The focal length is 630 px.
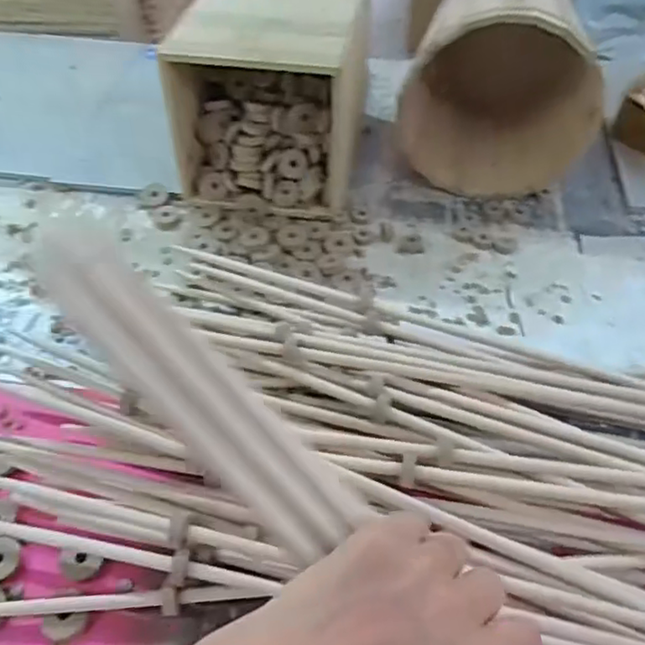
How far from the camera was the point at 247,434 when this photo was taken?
0.32 meters

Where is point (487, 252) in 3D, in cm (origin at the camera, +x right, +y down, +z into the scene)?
(19.5, -8.3, 74.7)

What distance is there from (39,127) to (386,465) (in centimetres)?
73.6

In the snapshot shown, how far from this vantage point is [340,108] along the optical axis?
681 mm

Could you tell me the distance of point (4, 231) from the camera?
2.495 ft

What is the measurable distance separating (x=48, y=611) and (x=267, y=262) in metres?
0.41

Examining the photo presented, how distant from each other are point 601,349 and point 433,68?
455 mm

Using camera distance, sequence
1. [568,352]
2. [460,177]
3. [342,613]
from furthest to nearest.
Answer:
[460,177], [568,352], [342,613]

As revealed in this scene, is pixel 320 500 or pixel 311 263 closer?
pixel 320 500

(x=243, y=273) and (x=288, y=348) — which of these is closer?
(x=288, y=348)

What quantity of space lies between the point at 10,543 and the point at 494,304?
51.8 cm

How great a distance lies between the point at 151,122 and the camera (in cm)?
89.5

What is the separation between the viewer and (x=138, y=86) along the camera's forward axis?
952mm

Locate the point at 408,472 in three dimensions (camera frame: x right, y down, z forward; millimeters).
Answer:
(66, 116, 487)

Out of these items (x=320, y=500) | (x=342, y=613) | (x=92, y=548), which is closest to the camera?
(x=342, y=613)

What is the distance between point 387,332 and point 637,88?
0.59m

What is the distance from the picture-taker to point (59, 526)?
0.51m

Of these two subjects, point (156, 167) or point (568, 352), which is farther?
point (156, 167)

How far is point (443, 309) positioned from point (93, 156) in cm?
52.2

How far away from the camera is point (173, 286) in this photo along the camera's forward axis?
2.258 ft

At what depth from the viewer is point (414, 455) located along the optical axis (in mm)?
491

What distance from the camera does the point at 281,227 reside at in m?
0.75

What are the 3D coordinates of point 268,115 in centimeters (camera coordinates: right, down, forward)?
(-6.5, -24.9, 75.0)
